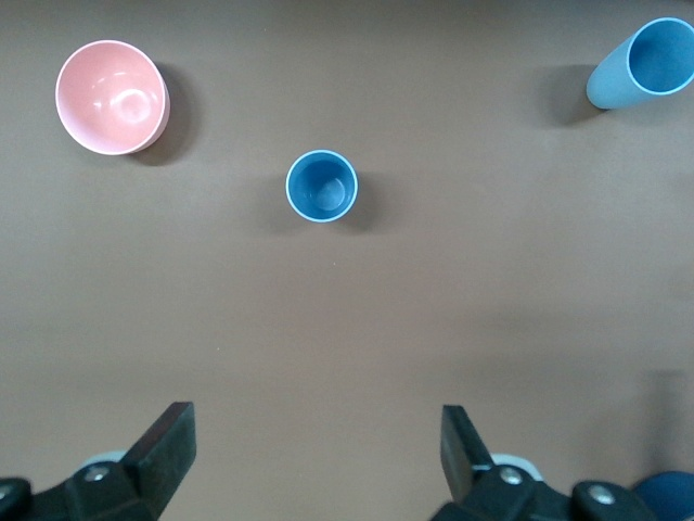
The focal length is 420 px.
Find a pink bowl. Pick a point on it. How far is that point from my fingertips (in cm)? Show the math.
Where the fingertips would meet: at (322, 415), depth ≈ 16.4 cm
Pink bowl: at (112, 97), depth ≈ 54.6 cm
Forward = object depth − fingertip depth = 54.6 − 16.4 = 38.2 cm
Right of the fingertips ≈ -30.1 cm
Down from the fingertips ≈ -27.6 cm
Total distance = √(forward² + right² + down²) = √(38.2² + (-30.1)² + (-27.6)²) = 55.9 cm
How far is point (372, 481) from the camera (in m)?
0.60
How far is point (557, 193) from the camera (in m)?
0.56
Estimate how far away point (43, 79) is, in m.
0.56
